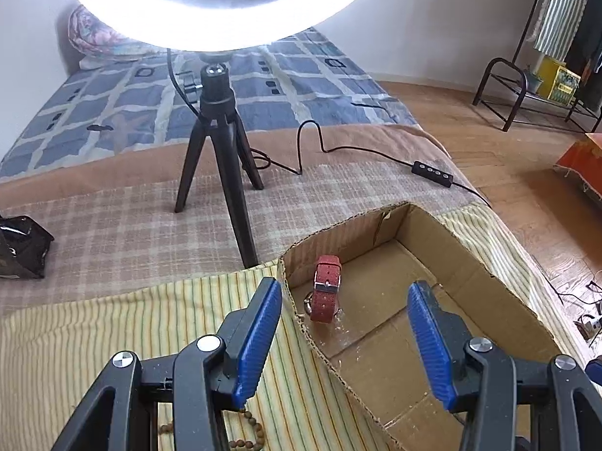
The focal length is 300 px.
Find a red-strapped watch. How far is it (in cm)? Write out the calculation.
Position in the image: (325, 287)
Edge pixels: (319, 322), (327, 255)
Apparent span = sqrt((327 - 319)^2 + (322 - 255)^2) = 67 px
Actual span: about 5.7 cm
Distance from the camera = focal length * actual span / apparent span = 300 * 5.7 / 67 = 25.5 cm
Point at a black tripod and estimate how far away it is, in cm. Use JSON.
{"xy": [221, 154], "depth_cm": 25.4}
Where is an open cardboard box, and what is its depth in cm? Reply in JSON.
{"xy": [479, 272], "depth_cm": 28.0}
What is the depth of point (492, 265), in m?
0.355
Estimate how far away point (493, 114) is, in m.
1.738
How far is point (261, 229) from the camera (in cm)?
34.6
